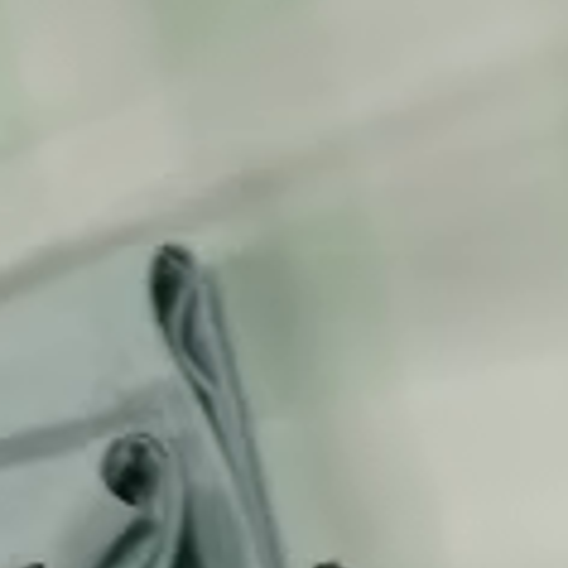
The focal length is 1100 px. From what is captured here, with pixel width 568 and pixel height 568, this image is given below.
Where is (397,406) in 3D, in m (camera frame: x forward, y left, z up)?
(0.234, -0.024, -0.026)

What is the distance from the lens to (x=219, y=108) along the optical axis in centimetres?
24.4

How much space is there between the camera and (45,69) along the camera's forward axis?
268 mm

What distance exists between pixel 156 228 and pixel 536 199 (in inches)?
3.58

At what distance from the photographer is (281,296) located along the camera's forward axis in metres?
0.245

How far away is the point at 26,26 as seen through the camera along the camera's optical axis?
269 millimetres

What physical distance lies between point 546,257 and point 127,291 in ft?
0.335

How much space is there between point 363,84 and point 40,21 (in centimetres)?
8.8

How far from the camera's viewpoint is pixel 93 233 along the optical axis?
27.1 cm

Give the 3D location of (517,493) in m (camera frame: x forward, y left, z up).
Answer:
(0.223, -0.046, -0.042)

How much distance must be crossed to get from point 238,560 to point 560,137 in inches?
4.78

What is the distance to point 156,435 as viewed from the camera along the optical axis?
265 millimetres

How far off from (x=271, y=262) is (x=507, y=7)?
0.236 ft

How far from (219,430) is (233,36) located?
0.293 ft

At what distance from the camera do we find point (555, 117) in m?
0.205

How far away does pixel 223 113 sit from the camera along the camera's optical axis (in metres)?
0.243

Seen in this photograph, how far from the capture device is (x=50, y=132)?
0.272 meters

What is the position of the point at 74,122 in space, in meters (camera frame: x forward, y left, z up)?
(0.267, 0.051, 0.039)
